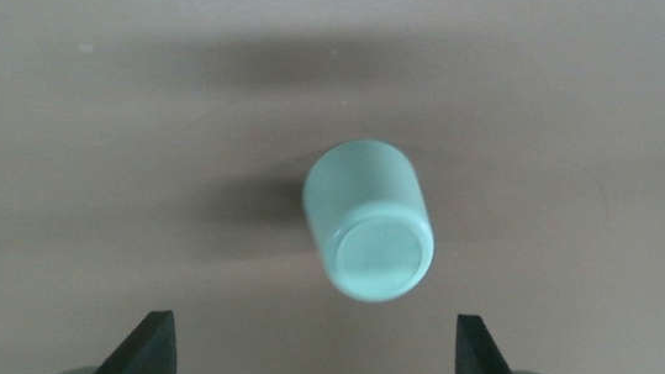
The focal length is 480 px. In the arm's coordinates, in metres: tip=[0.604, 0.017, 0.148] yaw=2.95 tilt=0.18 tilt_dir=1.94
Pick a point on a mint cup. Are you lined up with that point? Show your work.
Mint cup: at (367, 220)
Where the gripper would land: (311, 206)
Offset right in the picture ≈ 0.026 m
Offset up in the picture ≈ 0.007 m (measured in the arm's xy plane; from this camera angle, the point appears below the landing spot)
Picture right, in the arm's axes = (cos(yaw), sin(yaw)) = (cos(2.95), sin(2.95)) = (-0.982, 0.190)
Picture up, in the arm's axes = (-sin(yaw), cos(yaw)) = (-0.190, -0.982)
Move = offset right × picture right + offset up × picture up = 0.026 × (-0.982, 0.190) + 0.007 × (-0.190, -0.982) = (-0.027, -0.002) m
New position = tip + move = (0.604, 0.017) + (-0.027, -0.002) = (0.577, 0.015) m
Length of the move = √((-0.027)² + (-0.002)²) = 0.027 m
Lined up (within 0.02 m)? 0.027 ≥ 0.02, so no
